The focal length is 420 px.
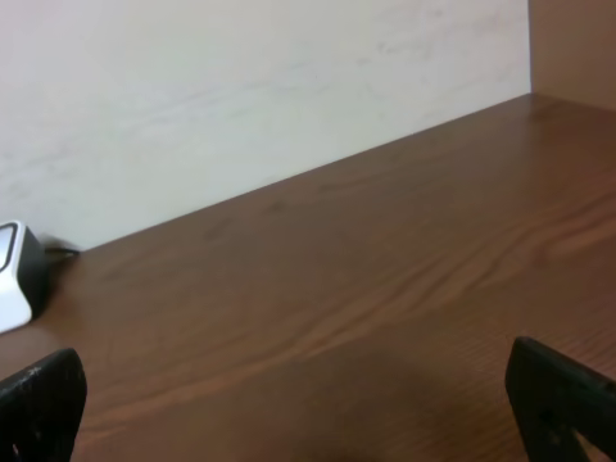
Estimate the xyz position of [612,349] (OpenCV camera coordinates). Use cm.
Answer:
(18.9, 7.4, 26.7)

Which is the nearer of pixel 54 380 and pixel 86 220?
pixel 54 380

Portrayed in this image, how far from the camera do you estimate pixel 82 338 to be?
414 mm

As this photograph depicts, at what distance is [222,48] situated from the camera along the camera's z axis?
506 mm

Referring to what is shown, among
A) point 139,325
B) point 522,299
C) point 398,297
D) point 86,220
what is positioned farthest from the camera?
point 86,220

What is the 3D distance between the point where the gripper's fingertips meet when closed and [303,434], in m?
0.197

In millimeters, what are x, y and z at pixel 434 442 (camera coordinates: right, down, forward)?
(73, 122, 244)

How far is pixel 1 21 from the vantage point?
0.436 m

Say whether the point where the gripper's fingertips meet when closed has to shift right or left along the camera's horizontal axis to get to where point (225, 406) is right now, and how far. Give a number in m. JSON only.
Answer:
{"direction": "left", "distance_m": 0.055}

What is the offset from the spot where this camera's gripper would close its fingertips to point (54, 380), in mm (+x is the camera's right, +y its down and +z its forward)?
(-46, -4, -14)

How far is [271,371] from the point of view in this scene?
1.043 ft

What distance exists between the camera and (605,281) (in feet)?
1.028

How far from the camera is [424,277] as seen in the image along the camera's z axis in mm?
365

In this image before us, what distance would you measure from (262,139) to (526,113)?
37.5 centimetres

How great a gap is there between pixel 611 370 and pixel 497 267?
114 millimetres

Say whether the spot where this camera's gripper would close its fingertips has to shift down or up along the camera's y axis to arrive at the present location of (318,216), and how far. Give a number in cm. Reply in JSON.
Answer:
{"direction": "up", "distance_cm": 5.2}

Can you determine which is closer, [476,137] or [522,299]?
[522,299]

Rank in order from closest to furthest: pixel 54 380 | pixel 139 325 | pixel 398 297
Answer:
pixel 54 380 < pixel 398 297 < pixel 139 325

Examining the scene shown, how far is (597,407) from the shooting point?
0.072 meters

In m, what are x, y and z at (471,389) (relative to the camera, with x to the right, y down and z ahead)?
(0.102, 0.100, 0.266)

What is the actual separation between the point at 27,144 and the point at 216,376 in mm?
393

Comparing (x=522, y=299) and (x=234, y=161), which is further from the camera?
(x=234, y=161)

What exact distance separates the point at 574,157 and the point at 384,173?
0.690 ft

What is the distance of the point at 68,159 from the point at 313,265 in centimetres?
35.1

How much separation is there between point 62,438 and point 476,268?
1.103 feet

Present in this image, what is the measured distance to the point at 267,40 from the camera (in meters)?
0.516

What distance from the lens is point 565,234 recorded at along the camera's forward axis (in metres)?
0.367
